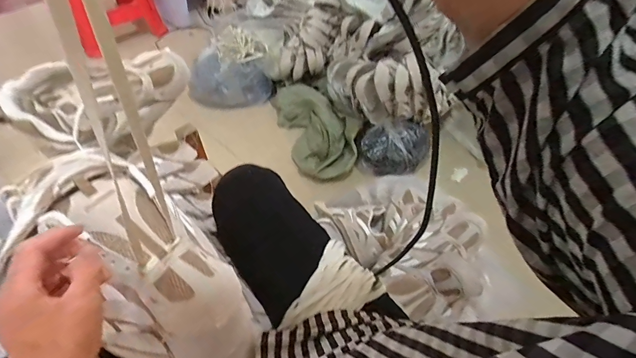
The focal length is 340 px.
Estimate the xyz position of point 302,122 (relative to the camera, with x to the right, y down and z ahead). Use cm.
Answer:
(-6.2, -22.2, 136.7)

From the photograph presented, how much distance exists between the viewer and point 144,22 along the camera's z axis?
1721 mm

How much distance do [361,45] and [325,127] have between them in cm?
36.2

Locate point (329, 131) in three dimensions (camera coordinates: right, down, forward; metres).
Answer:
(0.041, -0.170, 1.239)

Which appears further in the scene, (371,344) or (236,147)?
(236,147)

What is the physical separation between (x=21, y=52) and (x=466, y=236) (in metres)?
1.889

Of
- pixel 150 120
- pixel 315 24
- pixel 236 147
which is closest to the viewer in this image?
pixel 150 120

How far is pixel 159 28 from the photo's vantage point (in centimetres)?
179.4

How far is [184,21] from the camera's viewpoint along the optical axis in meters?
1.945

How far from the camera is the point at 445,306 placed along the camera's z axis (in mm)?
669

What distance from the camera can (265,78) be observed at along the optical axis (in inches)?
55.41

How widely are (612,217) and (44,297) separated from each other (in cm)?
35.9

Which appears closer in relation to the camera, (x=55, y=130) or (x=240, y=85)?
(x=55, y=130)

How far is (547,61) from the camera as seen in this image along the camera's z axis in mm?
189

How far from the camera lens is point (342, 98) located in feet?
3.966

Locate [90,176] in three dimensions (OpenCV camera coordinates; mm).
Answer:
(-253, -3, 385)

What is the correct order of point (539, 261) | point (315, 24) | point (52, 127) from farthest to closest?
point (315, 24) → point (52, 127) → point (539, 261)

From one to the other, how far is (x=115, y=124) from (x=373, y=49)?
1036 mm

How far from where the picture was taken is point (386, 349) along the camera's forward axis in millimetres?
349

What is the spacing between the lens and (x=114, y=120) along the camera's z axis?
1.537 feet

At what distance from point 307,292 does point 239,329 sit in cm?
10.2

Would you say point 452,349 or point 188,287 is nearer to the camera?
point 452,349

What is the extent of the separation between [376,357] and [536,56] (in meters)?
0.302
